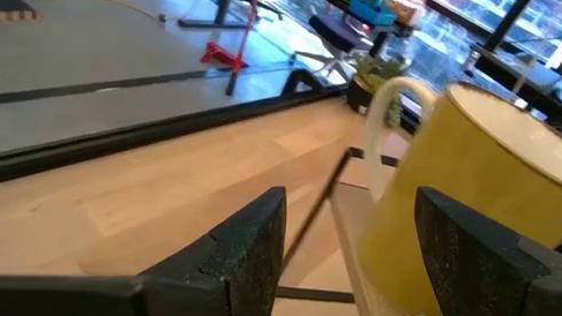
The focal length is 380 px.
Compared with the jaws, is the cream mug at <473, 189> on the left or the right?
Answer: Going by the photo, right.
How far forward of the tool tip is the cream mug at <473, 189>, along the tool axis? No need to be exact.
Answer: 5 cm in the pointing direction.
